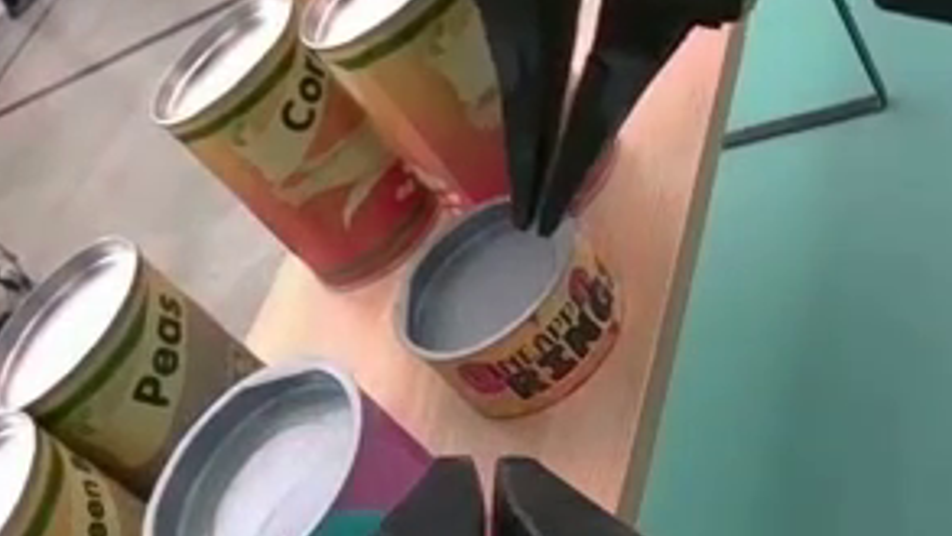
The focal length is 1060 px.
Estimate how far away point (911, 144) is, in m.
0.49
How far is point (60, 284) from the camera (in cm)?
35.2
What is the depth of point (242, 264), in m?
2.65
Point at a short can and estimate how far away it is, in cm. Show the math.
Position in the image: (505, 310)
Edges: (441, 234), (585, 379)
Span in the image = √((585 − 441)² + (379 − 234)²) = 204 px
Actual span ≈ 6.5 cm
Depth = focal length × actual span / span in the image = 1060 × 6.5 / 204 = 33.8 cm
